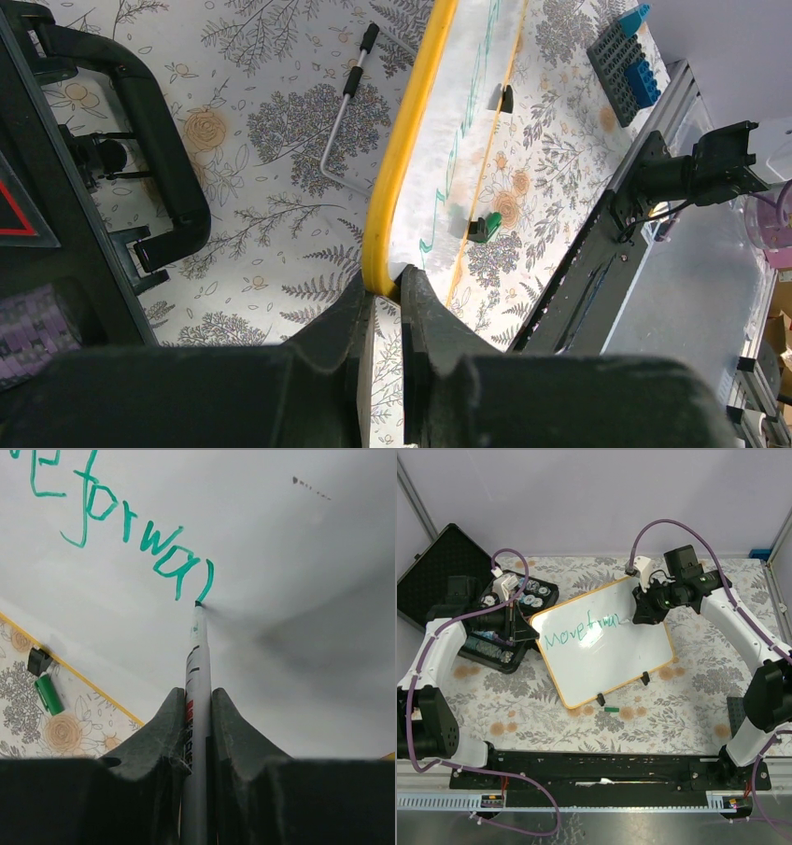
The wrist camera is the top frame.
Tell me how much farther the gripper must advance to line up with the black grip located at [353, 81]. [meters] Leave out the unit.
0.239
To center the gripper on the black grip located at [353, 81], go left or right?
left
